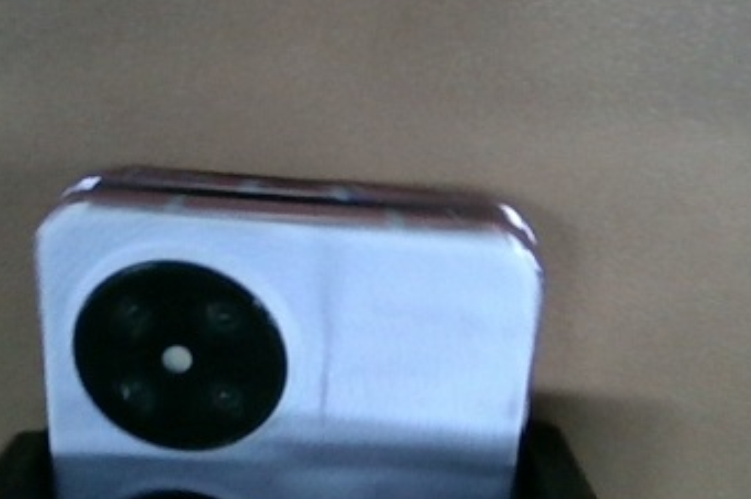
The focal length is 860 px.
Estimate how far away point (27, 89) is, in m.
0.13
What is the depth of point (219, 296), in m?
0.12
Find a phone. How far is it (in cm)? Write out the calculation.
Position in the image: (288, 365)
Edges: (50, 405), (517, 440)
Size in the image = √((517 − 50)² + (440 − 405)²) = 468 px
Actual size ≈ 6.9 cm
Distance = focal length × actual size / size in the image = 860 × 6.9 / 468 = 12.7 cm
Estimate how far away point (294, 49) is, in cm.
12.4
